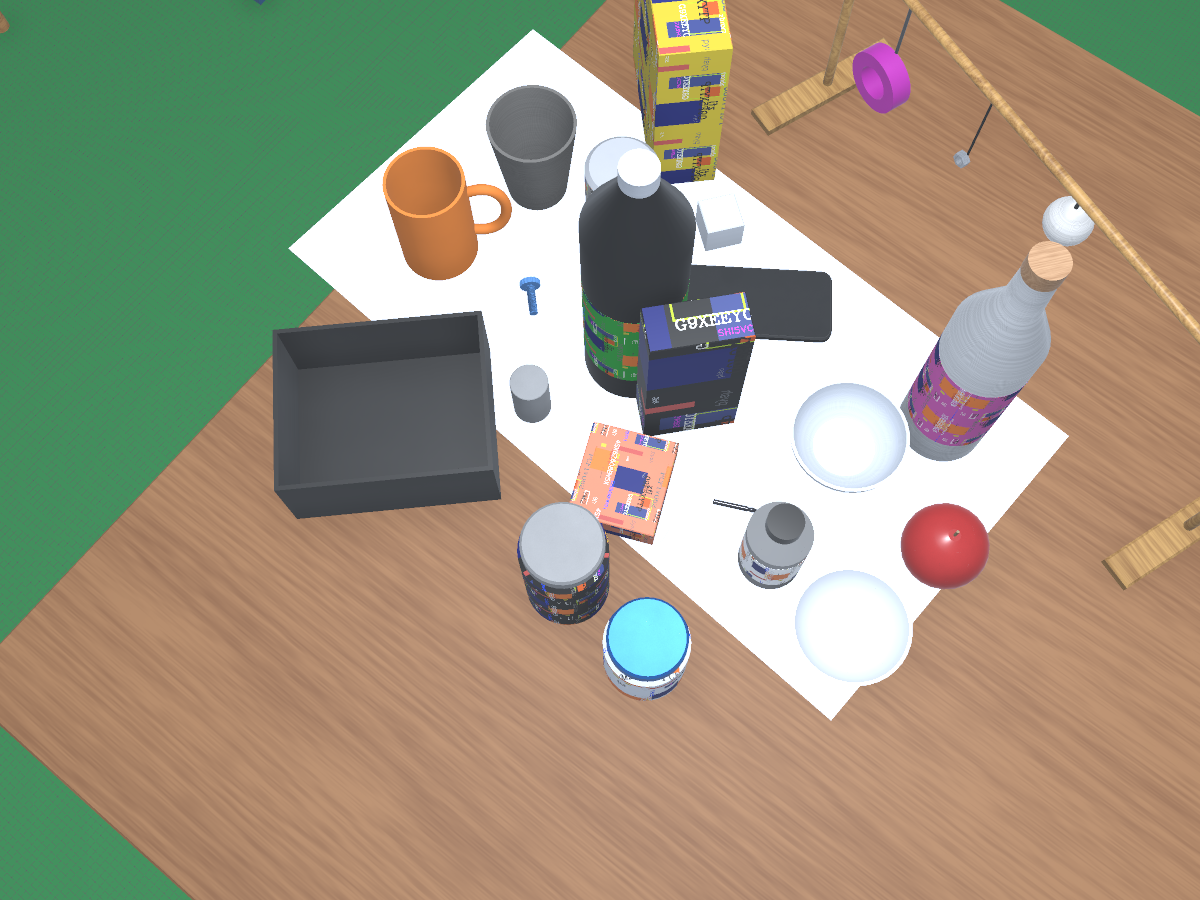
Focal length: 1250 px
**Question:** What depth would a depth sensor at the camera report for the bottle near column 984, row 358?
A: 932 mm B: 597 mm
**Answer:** A

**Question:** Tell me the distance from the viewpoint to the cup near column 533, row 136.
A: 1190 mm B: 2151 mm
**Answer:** A

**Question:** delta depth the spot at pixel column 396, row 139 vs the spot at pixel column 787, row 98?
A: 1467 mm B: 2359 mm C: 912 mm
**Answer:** C

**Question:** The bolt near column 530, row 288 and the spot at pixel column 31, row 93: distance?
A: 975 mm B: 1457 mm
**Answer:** B

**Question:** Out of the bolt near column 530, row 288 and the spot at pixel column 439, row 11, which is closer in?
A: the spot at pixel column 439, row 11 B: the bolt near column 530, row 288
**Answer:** B

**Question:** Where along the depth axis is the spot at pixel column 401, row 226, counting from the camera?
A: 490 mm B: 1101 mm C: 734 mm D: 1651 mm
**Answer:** B

